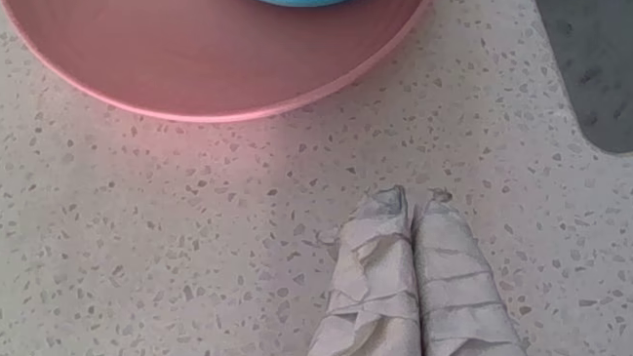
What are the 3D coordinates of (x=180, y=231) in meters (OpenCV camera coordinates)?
(-0.058, 0.023, 0.275)

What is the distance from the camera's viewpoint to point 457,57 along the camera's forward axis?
0.304 meters

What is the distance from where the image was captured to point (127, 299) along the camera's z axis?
0.864ft

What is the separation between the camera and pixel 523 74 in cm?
30.0

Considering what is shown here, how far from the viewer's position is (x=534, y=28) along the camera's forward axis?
310 millimetres

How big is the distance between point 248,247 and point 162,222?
0.128 feet

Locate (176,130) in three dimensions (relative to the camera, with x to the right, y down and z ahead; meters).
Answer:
(-0.063, -0.021, 0.293)

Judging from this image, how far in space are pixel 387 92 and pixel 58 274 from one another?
165 mm

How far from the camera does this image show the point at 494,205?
276mm

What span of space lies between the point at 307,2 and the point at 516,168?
120 mm

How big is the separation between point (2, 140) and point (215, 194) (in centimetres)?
10.0

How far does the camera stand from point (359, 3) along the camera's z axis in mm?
303

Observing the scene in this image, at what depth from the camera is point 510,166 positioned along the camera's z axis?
11.13 inches

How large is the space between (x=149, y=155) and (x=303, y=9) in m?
0.100

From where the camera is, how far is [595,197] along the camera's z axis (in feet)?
0.906

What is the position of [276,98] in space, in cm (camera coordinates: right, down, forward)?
(-1.7, -3.4, 27.9)

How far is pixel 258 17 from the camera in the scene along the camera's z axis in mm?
308
